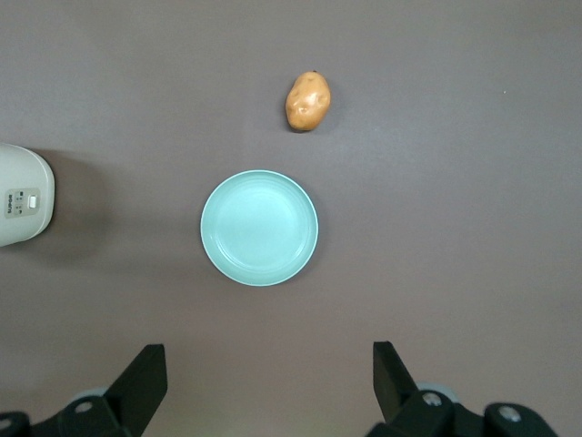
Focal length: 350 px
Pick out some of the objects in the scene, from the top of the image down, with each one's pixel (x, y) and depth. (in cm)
brown potato: [308, 100]; 54.1 cm
white appliance: [26, 179]; 52.5 cm
turquoise plate: [259, 228]; 60.7 cm

